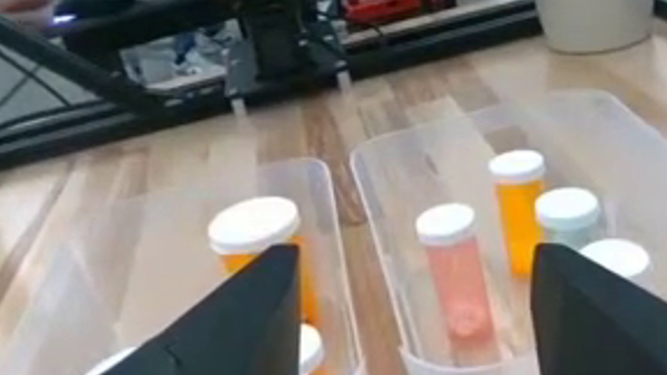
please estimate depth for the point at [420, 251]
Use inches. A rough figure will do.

16 in

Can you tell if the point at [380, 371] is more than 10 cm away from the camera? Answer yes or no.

yes

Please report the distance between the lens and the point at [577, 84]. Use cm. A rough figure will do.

56 cm

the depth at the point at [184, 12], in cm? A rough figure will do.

67 cm

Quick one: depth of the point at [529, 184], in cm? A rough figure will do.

37 cm

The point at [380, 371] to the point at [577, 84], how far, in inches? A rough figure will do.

12 in

